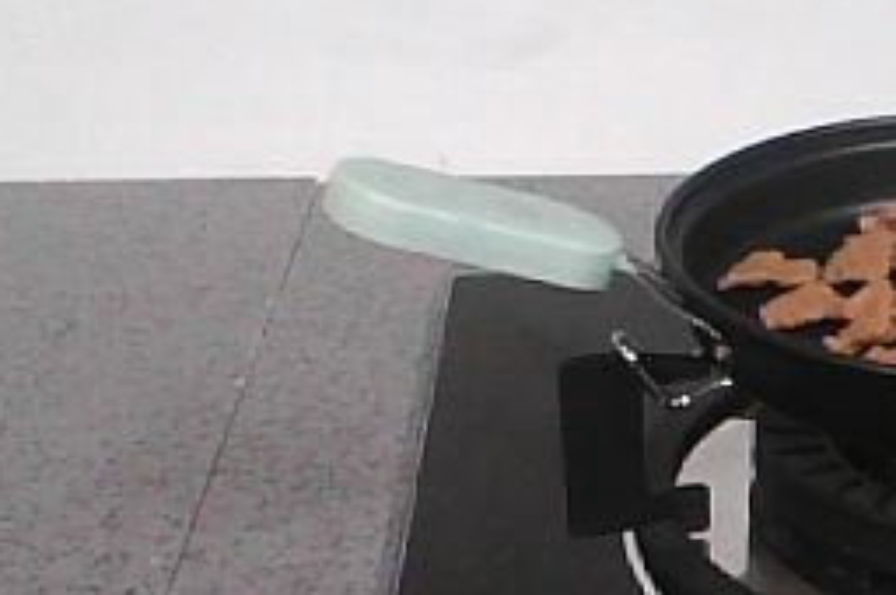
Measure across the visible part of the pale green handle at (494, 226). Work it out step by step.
True size ≈ 6.4 cm
Opposite edges: (327, 188), (624, 257)
Size in pixels = √((624 - 327)² + (257 - 188)²) = 305 px
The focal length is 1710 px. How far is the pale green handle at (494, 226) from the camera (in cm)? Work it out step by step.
Depth = focal length · true size / size in pixels = 1710 · 6.4 / 305 = 35.9 cm
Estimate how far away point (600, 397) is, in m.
0.408
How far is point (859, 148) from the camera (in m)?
0.477
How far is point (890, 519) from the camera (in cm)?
40.1
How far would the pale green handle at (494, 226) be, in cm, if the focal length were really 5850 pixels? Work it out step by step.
Depth = focal length · true size / size in pixels = 5850 · 6.4 / 305 = 122.8 cm
